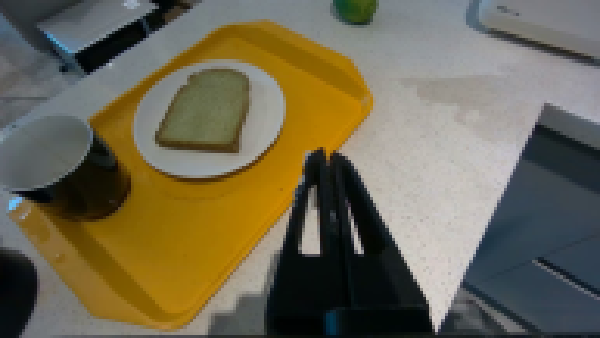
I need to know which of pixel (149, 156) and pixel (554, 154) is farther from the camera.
Pixel (554, 154).
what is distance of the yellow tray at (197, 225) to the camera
34.6 cm.
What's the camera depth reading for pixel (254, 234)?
33.6 cm.
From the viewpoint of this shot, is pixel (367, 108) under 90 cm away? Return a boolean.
True
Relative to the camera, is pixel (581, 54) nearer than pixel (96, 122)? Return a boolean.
False
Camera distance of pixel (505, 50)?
49.9 cm.
